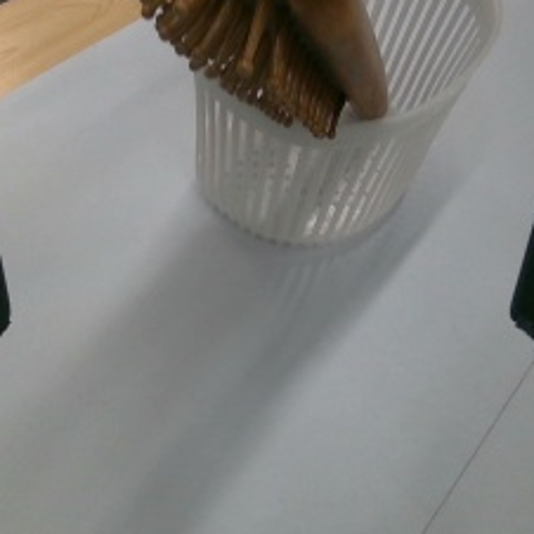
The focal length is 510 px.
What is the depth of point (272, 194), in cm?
22.0
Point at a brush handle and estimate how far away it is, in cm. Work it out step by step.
Location: (346, 20)
Opposite edges: (322, 54), (371, 26)
Size in pixels = sqrt((371 - 322)^2 + (54 - 26)^2) = 56 px
Physical size ≈ 1.3 cm
Depth = focal length * physical size / size in pixels = 510 * 1.3 / 56 = 11.8 cm
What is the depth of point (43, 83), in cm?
29.8
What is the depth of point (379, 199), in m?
0.233
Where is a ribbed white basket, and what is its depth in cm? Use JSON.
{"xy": [308, 190], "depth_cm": 21.0}
